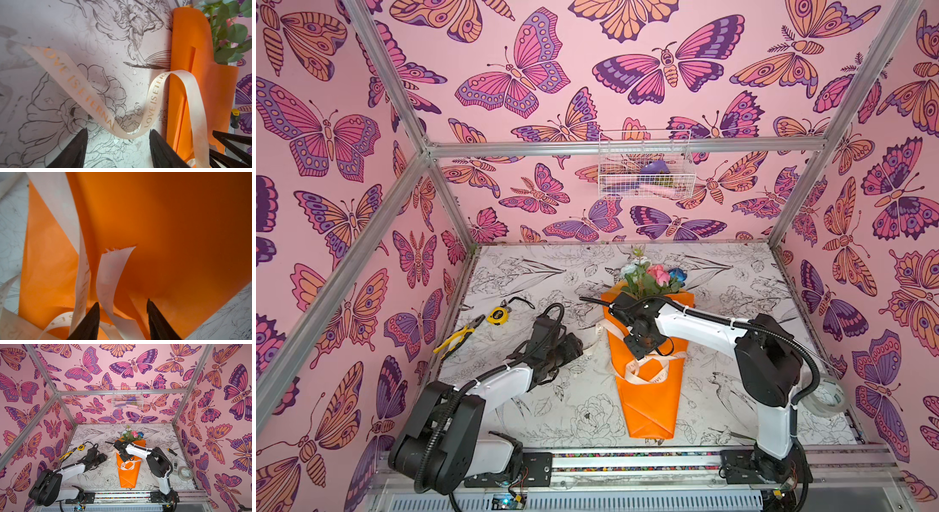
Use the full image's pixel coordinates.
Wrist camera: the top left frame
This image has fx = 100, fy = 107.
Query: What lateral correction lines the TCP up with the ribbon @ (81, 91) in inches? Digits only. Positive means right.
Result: -1.5
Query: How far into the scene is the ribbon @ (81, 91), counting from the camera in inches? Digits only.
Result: 4.1
